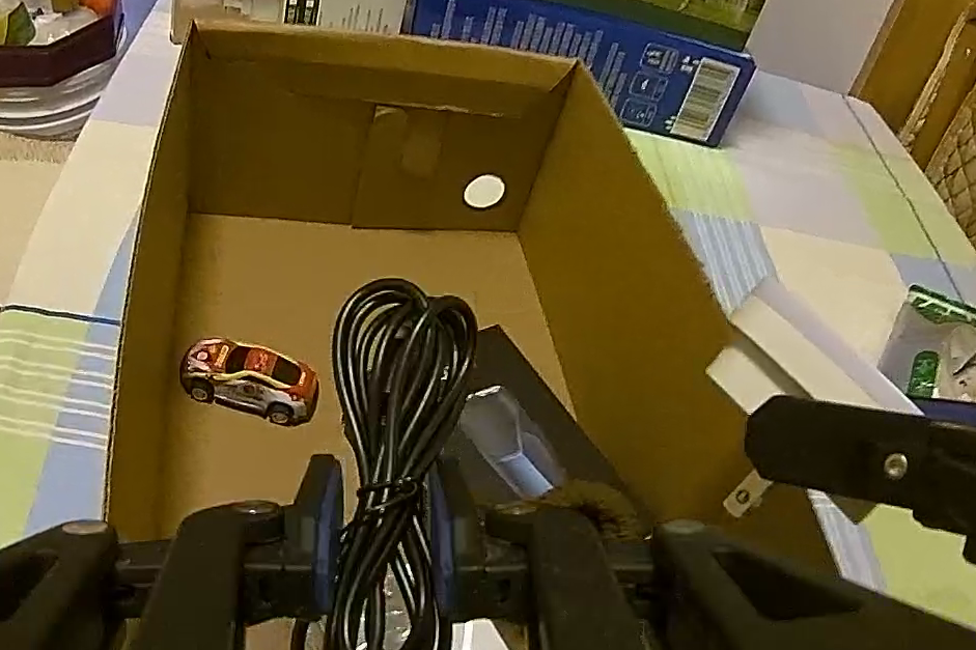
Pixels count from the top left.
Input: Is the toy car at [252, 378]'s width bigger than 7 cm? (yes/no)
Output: no
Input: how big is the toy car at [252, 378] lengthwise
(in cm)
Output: 6.6 cm
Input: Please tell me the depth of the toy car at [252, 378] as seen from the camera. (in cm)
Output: 35.0 cm
